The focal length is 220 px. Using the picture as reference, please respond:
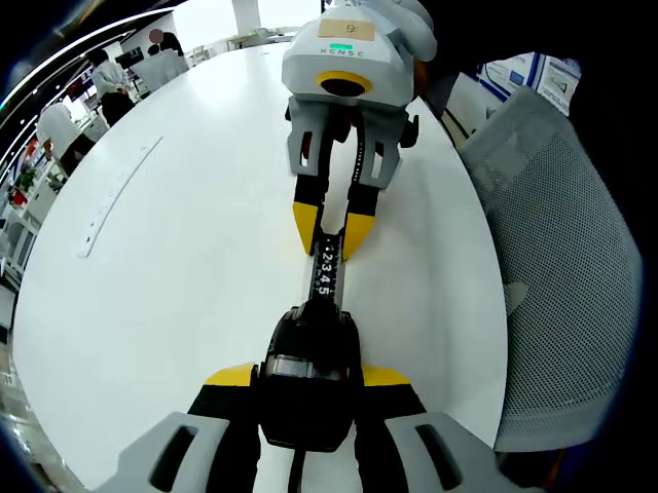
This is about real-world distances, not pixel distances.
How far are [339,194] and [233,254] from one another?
12.7 centimetres

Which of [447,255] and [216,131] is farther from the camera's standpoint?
[216,131]

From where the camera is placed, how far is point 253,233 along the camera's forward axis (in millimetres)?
209

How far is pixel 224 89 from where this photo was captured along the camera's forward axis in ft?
1.417

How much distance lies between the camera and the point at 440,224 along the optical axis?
21.2 centimetres

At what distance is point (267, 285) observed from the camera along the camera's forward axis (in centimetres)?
18.5

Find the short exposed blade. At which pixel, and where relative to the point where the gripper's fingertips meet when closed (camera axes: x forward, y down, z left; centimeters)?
(324, 275), offset (6.6, -4.6, -0.1)

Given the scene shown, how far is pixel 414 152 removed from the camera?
0.269 m

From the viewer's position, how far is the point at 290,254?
0.198m

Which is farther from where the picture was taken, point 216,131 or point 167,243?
point 216,131

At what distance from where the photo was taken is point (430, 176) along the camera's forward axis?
0.810 ft

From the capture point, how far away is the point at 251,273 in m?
0.190

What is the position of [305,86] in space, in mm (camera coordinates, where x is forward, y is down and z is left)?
(105, -109, 8)

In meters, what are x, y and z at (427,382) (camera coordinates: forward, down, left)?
(0.145, 0.101, -0.091)

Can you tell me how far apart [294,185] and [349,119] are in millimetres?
102

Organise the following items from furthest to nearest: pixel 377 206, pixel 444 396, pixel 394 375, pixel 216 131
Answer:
pixel 216 131 > pixel 377 206 > pixel 444 396 > pixel 394 375

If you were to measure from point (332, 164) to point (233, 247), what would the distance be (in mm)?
153

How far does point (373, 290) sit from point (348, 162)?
165 millimetres
